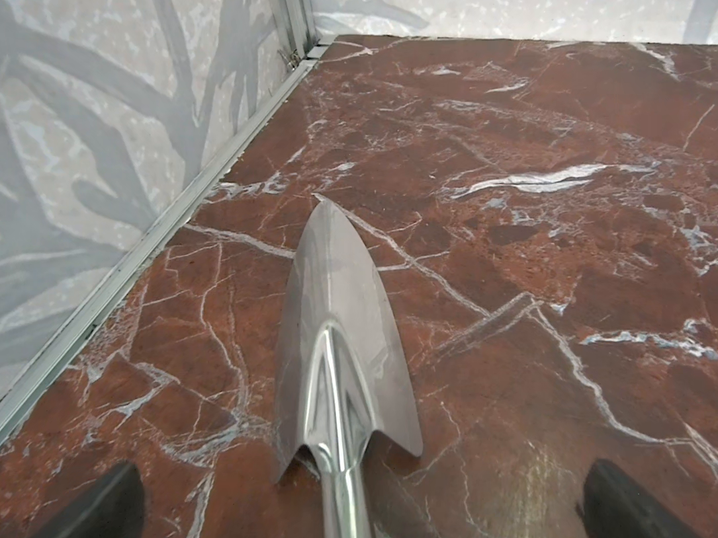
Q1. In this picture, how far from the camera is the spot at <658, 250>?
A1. About 23.4 centimetres

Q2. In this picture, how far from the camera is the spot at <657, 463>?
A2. About 17.5 centimetres

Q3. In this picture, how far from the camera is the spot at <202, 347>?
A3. About 23.7 centimetres

